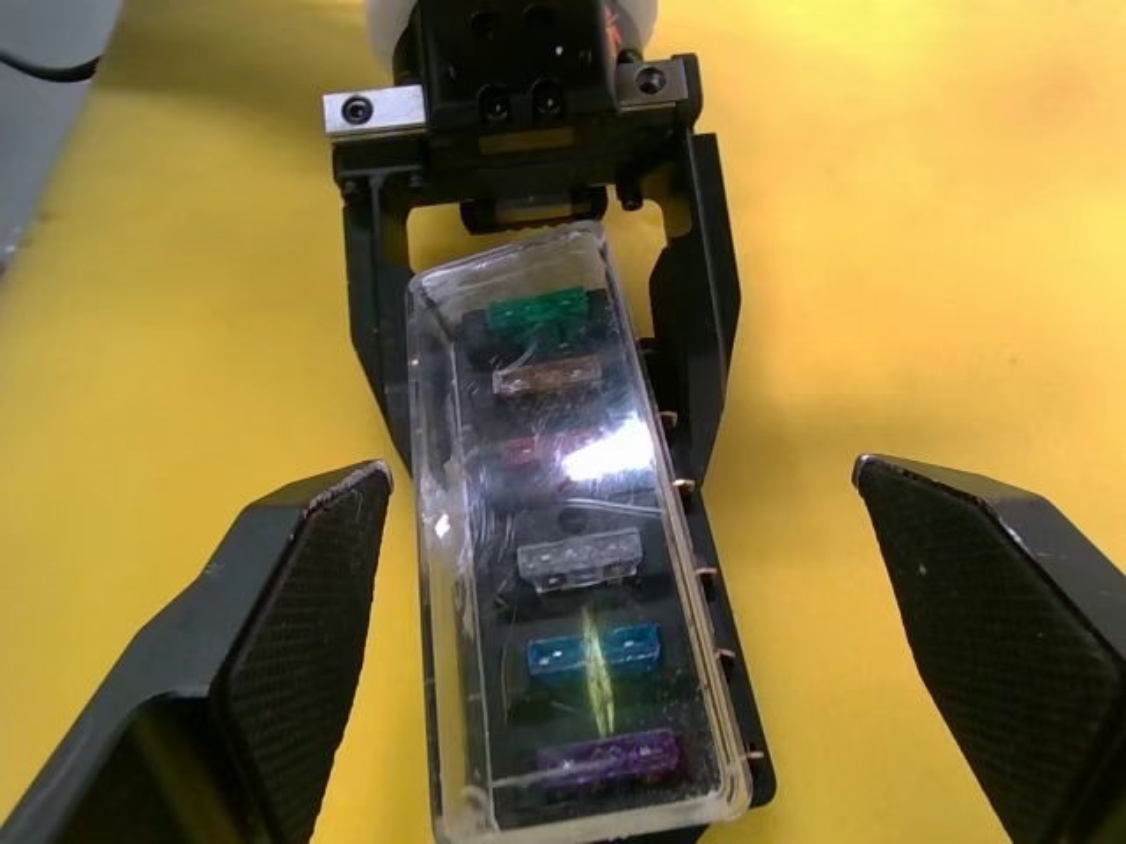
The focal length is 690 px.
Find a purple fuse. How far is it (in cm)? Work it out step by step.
Position in the image: (643, 755)
Opposite edges: (543, 771), (677, 750)
Apparent size = √((677 − 543)² + (771 − 750)²) = 136 px
True size ≈ 1.8 cm
Depth = focal length × true size ÷ apparent size = 690 × 1.8 ÷ 136 = 9.1 cm
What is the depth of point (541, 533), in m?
0.111
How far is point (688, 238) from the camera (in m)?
0.141
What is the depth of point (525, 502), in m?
0.114
